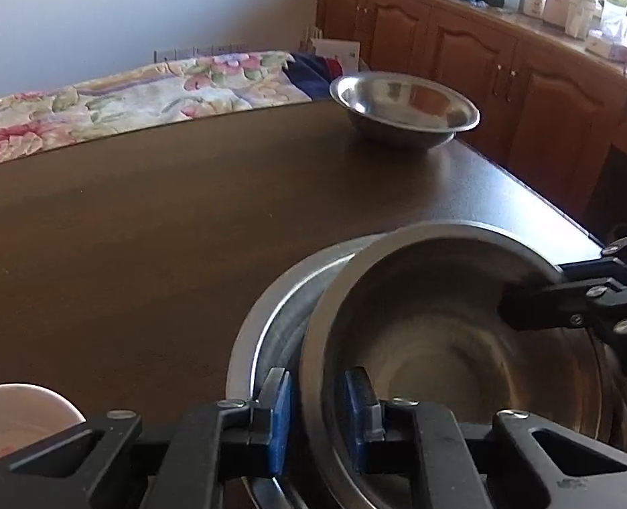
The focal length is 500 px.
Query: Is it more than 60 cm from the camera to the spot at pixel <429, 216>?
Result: no
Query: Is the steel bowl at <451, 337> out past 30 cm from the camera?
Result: no
